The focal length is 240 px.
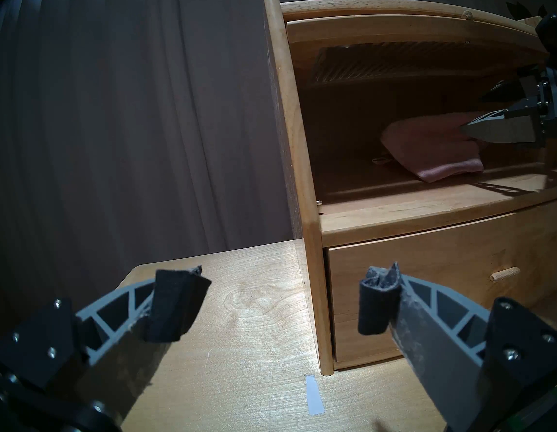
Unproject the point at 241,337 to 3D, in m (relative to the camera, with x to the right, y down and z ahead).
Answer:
(-0.050, 0.166, 0.316)

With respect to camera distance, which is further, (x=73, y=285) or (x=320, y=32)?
(x=73, y=285)

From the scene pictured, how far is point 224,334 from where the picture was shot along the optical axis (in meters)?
0.326

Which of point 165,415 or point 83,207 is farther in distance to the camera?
point 83,207

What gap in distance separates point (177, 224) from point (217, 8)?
96.6 cm

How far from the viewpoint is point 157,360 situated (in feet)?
0.258

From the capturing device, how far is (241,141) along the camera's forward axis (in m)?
1.021

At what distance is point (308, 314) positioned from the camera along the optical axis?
0.332 metres

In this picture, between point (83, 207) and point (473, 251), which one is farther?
point (83, 207)

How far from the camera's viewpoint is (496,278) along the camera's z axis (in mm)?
203

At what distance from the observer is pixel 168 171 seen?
1037 mm

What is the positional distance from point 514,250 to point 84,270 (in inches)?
64.95

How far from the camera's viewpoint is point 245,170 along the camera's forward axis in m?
1.061

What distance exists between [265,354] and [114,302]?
25.9 centimetres

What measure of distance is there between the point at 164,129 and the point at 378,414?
1.125 metres

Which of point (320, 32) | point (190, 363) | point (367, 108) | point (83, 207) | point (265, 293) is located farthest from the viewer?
point (83, 207)

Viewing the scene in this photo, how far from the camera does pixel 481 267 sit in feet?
0.666

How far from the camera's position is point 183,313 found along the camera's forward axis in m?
0.077

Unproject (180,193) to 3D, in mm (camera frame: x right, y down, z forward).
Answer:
(-444, -98, 1065)

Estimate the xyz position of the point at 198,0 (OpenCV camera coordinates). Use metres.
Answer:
(-0.347, -0.908, 0.838)

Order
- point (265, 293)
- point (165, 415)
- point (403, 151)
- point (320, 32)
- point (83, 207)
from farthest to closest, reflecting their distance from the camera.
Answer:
1. point (83, 207)
2. point (265, 293)
3. point (403, 151)
4. point (165, 415)
5. point (320, 32)

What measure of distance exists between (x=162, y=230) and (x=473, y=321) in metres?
1.224

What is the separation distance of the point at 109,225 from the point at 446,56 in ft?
4.504
